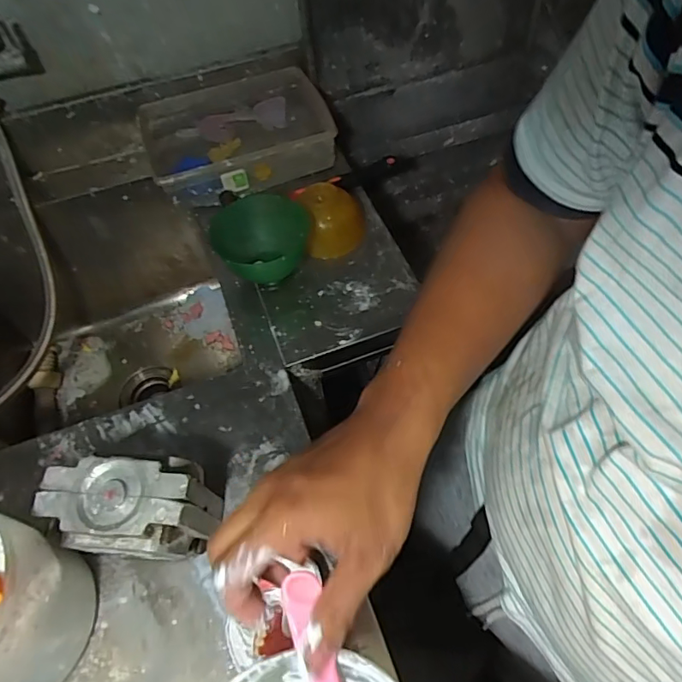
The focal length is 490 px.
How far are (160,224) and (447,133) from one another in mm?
535

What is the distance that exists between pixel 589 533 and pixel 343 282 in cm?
42.9

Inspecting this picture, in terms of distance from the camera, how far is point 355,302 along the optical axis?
623mm

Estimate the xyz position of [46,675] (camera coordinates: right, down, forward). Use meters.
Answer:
(-0.247, 0.281, 0.412)

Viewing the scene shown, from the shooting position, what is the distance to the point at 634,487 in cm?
25.9

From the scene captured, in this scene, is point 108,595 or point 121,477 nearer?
point 121,477

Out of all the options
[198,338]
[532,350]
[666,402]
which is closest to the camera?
[666,402]

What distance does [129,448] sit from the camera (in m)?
0.54

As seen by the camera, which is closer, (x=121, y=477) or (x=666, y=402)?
(x=666, y=402)

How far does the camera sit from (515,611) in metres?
0.40

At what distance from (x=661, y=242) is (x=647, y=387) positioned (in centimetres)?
7.3

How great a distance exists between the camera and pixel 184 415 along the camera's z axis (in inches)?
21.76

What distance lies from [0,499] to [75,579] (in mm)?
134

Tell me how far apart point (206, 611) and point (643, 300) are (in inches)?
17.30

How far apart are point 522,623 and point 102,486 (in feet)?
1.18

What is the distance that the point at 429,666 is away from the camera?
1.12 meters

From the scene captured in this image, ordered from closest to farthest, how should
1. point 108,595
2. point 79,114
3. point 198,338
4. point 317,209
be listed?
point 108,595
point 317,209
point 79,114
point 198,338

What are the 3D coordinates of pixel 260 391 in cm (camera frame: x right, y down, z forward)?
(-9.3, 5.9, 56.3)

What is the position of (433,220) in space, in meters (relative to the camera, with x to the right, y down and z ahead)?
(0.195, -0.254, 1.036)

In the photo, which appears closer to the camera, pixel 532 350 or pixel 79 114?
pixel 532 350

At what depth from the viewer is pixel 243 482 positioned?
0.51 meters

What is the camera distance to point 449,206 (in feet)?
3.26

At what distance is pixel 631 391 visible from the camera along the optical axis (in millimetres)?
252
